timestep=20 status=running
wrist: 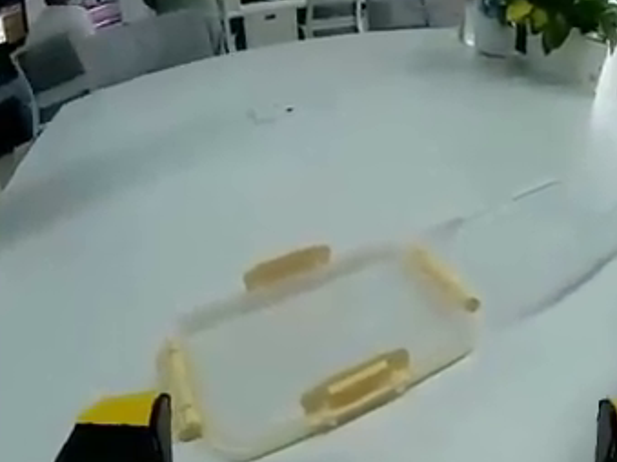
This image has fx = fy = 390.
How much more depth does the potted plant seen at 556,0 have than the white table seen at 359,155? 10.4 centimetres
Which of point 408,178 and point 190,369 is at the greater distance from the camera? point 408,178
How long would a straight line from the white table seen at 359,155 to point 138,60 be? 113.3 centimetres
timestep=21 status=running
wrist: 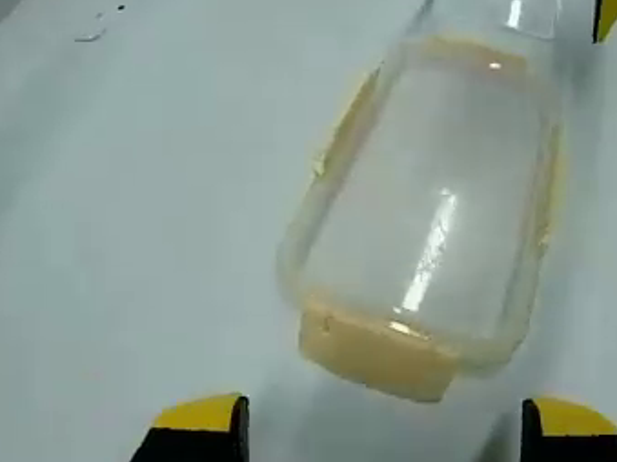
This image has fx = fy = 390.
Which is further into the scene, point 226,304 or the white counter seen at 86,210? the white counter seen at 86,210
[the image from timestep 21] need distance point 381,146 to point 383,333 9.6 centimetres
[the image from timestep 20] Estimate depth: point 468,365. 20.0 centimetres
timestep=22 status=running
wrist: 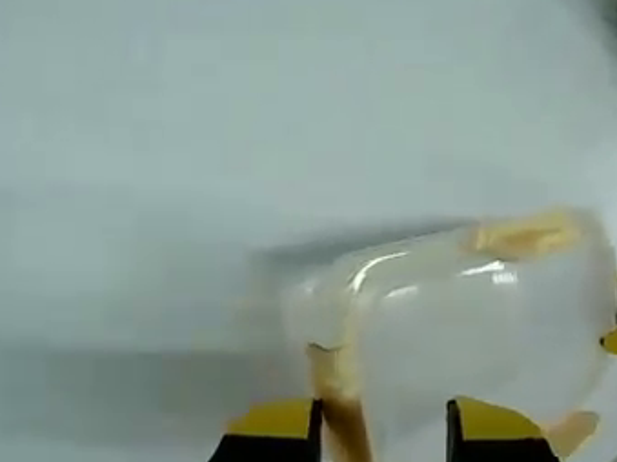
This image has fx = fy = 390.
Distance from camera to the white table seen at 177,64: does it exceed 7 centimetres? yes
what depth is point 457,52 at 22.8 centimetres
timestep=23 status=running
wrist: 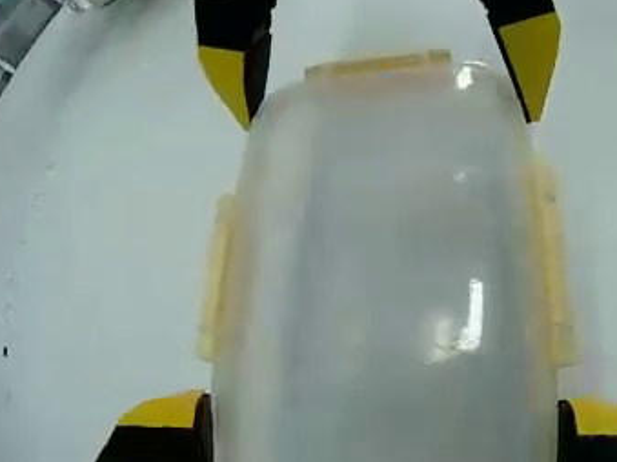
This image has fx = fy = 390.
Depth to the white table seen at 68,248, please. 30.6 centimetres
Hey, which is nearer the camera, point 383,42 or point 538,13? point 538,13
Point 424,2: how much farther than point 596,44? 7.0 centimetres
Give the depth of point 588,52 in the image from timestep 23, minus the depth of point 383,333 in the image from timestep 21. 3.5 centimetres
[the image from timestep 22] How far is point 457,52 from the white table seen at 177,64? 18.1 centimetres
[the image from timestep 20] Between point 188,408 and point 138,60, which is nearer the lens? point 188,408
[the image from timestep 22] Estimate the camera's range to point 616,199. 29.1 centimetres
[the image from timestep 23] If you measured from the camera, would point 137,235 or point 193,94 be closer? point 137,235
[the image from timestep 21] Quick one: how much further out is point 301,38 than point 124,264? 5.8 centimetres
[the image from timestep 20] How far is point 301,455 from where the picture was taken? 17.4 centimetres
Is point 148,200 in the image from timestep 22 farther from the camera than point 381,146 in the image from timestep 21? no
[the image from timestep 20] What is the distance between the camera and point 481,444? 16.0 centimetres
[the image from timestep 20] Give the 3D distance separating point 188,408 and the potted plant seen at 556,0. 82.2 centimetres
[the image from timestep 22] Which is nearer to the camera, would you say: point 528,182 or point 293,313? point 293,313
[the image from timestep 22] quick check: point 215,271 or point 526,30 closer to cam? point 215,271
